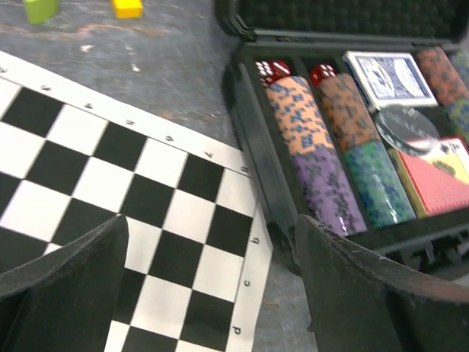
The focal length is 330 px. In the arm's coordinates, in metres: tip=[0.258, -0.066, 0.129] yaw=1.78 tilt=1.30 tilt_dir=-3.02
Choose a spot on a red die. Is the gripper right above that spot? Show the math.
Red die: pixel (274, 70)
Going straight down, the gripper lands at: (164, 266)
Error right in the picture ≈ 0.081 m
Error up in the picture ≈ 0.171 m
Picture right, in the arm's axes = (cos(yaw), sin(yaw)) = (cos(1.78), sin(1.78)) = (-0.208, 0.978)
Picture up, in the arm's axes = (-sin(yaw), cos(yaw)) = (-0.978, -0.208)
Move = error right · picture right + error up · picture up = 0.081 · (-0.208, 0.978) + 0.171 · (-0.978, -0.208) = (-0.184, 0.044) m
New position = tip + move = (0.258, -0.066) + (-0.184, 0.044) = (0.074, -0.022) m
Distance to move = √((-0.184)² + 0.044²) = 0.189 m
Lined up (within 0.02 m)? 0.189 ≥ 0.02, so no
